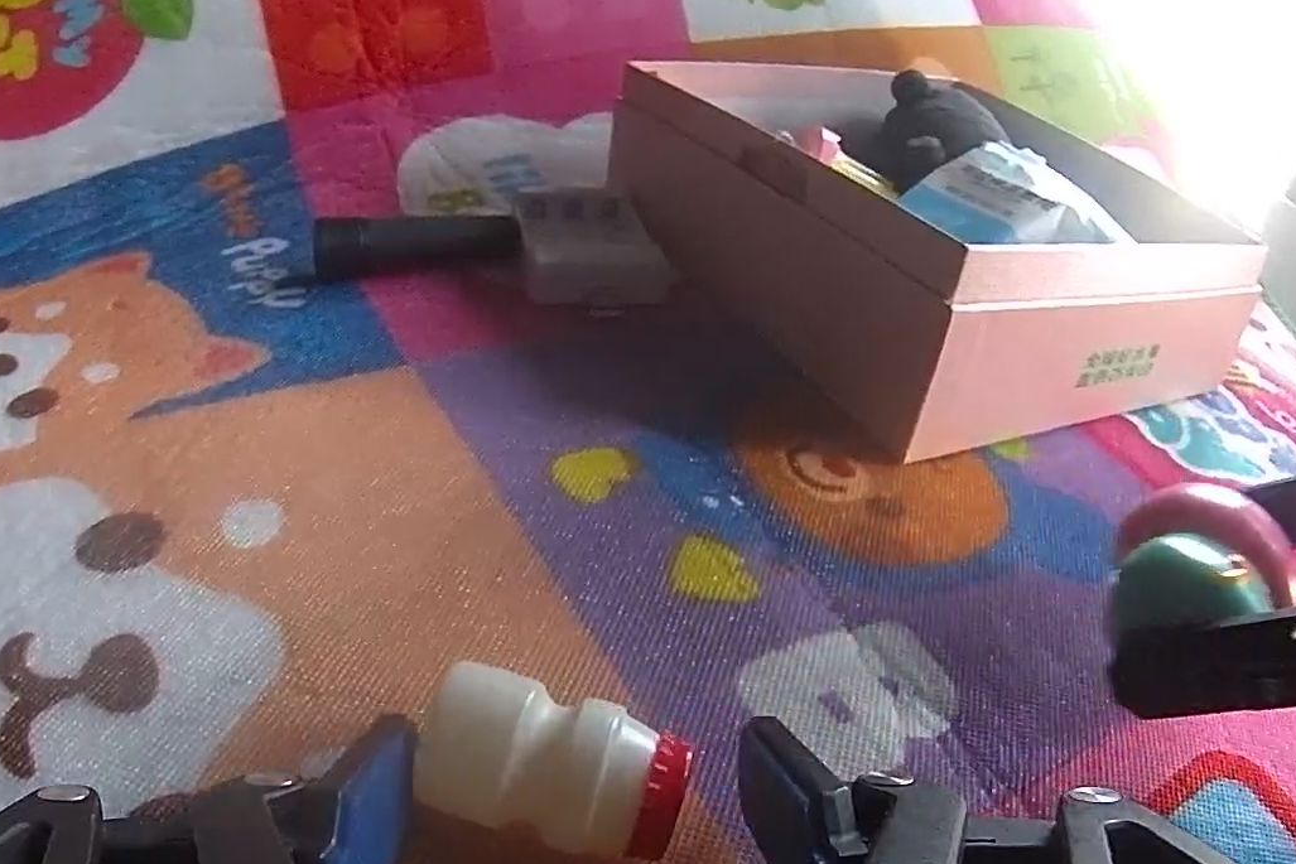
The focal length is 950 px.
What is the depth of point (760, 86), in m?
0.385
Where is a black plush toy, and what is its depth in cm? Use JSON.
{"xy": [935, 122], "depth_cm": 35.9}
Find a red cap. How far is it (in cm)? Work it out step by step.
Position in the image: (669, 771)
Edges: (643, 859), (680, 738)
Size in pixels = √((680 − 643)² + (859 − 738)²) = 127 px
Actual size ≈ 1.9 cm
Distance = focal length × actual size ÷ size in pixels = 950 × 1.9 ÷ 127 = 14.2 cm
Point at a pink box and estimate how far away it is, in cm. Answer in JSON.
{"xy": [949, 344], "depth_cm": 23.9}
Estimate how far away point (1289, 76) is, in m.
1.602
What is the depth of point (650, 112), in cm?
34.7
